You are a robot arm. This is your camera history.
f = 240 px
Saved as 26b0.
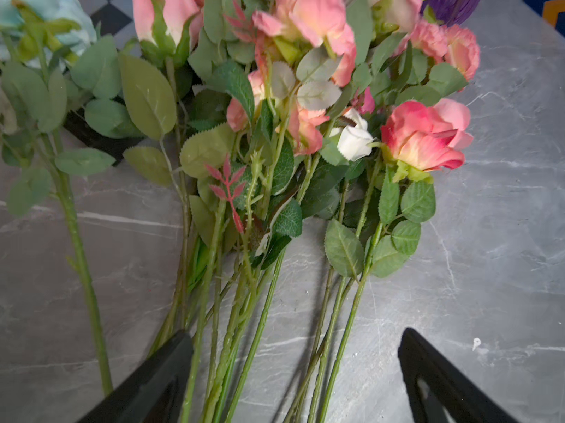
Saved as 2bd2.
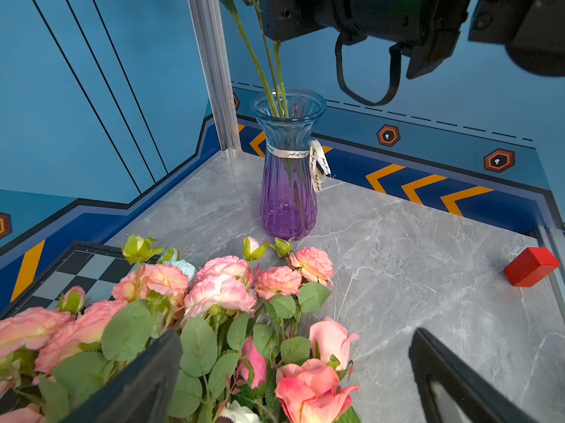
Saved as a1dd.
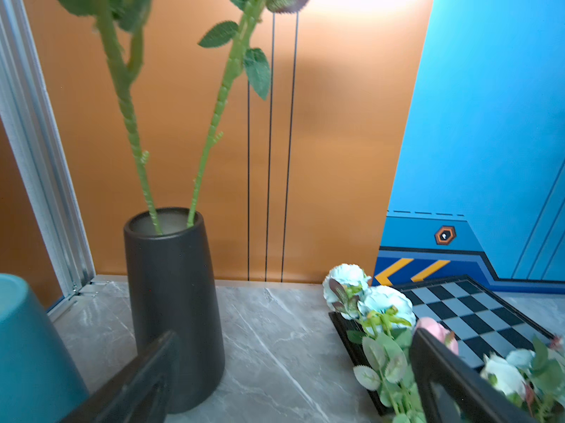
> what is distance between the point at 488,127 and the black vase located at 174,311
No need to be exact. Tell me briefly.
Looks like 55 cm.
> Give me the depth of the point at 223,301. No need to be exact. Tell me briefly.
Roughly 45 cm.
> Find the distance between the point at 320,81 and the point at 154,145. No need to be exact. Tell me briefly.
Estimated: 30 cm.
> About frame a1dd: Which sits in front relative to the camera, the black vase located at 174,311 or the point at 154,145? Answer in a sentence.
It looks like the black vase located at 174,311 is nearer.
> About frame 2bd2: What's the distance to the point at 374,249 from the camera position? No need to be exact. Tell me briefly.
Somewhere near 42 cm.
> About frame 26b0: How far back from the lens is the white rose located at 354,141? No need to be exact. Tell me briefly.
Roughly 21 cm from the viewpoint.
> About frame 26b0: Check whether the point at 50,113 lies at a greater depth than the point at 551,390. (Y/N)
N
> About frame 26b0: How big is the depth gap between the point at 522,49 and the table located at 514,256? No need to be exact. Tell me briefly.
Looks like 8 cm.
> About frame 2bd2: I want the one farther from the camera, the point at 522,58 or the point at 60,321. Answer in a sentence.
It's the point at 60,321.
